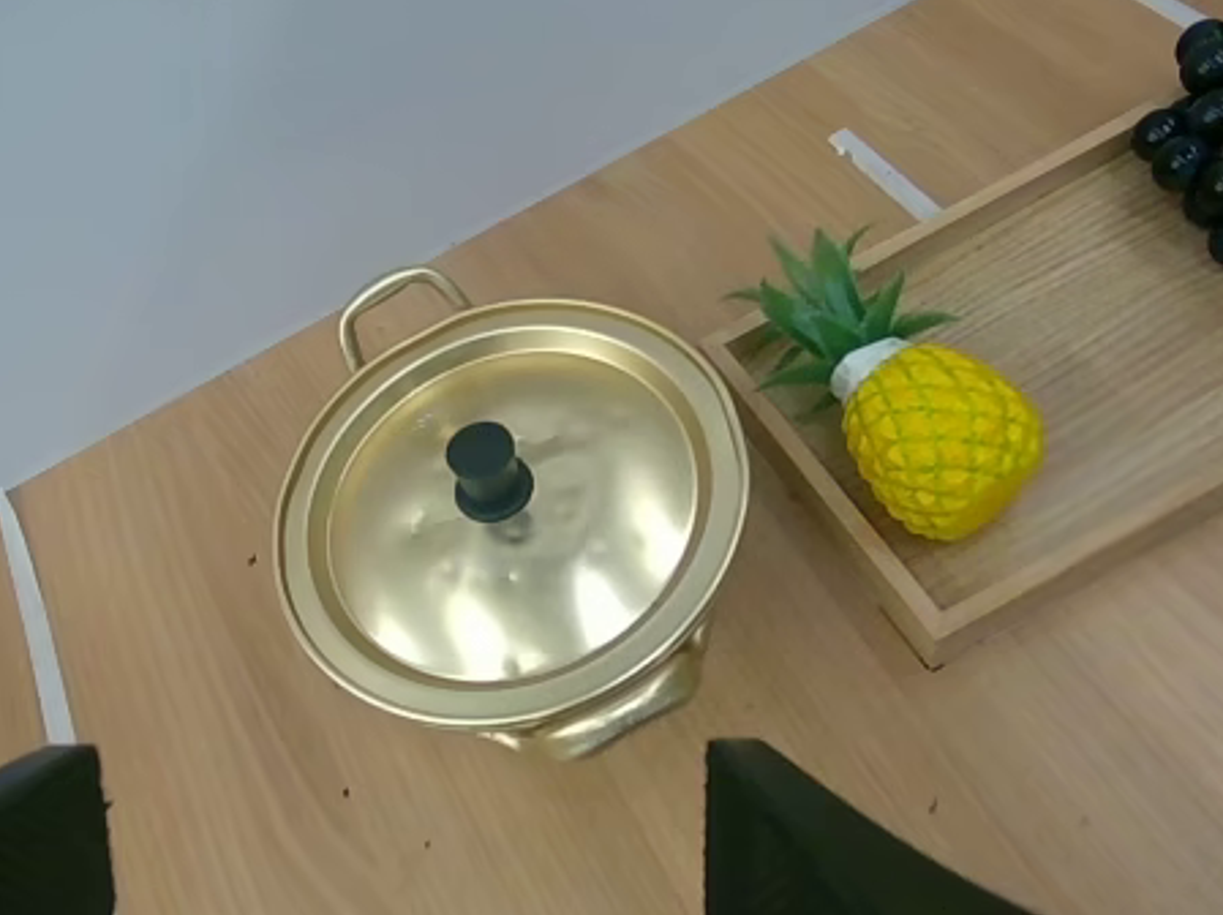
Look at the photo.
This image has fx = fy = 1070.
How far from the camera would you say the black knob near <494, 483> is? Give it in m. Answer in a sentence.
In camera coordinates, the black knob near <494, 483> has a depth of 0.345 m.
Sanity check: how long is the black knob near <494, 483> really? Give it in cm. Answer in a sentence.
The length of the black knob near <494, 483> is about 3.3 cm.
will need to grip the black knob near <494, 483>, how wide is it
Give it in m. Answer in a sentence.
To fit around the black knob near <494, 483>, the fingers should spread 0.022 m.
